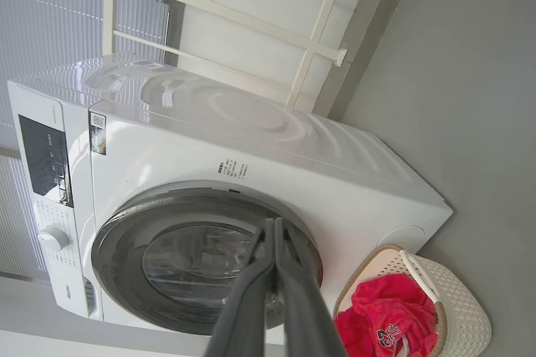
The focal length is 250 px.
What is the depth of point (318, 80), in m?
1.175
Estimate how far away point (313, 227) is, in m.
0.499
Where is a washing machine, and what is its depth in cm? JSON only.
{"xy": [169, 158], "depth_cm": 41.0}
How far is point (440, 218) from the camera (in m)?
0.500
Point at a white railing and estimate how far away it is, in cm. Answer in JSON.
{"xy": [309, 43], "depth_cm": 103.8}
